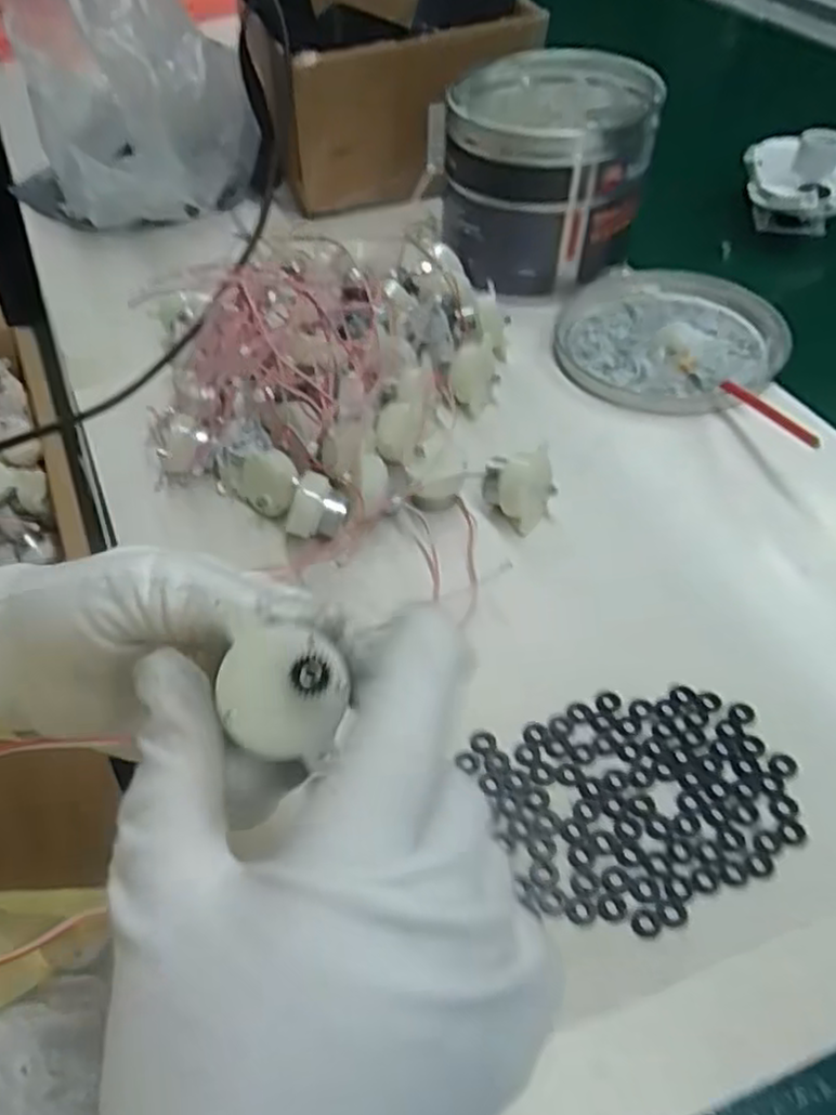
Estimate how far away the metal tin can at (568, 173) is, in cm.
50.2
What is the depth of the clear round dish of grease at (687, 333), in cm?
46.6
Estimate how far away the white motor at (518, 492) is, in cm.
37.9
